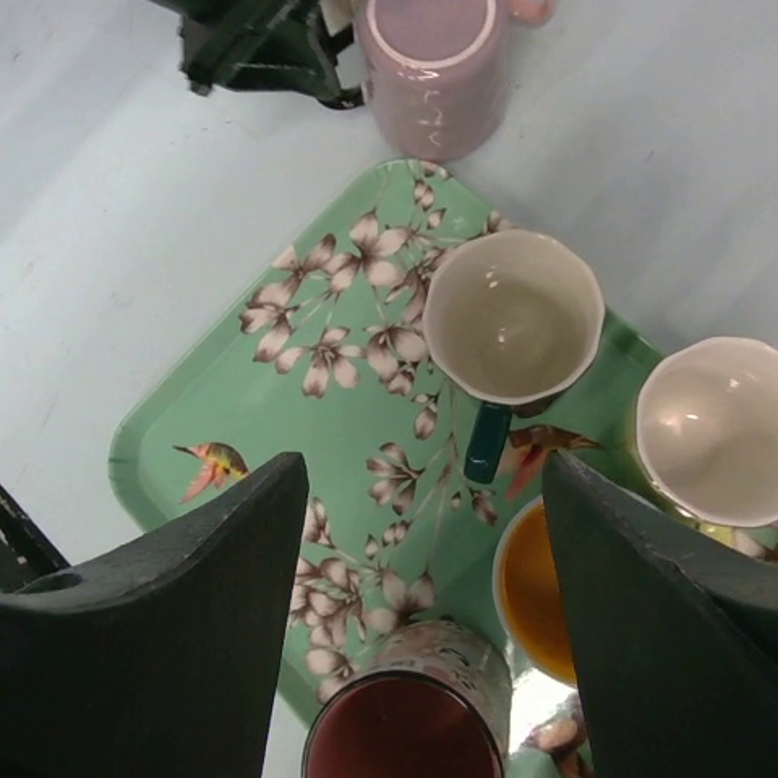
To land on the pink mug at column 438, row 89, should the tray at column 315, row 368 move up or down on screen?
up
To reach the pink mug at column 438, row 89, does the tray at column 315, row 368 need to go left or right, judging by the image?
right
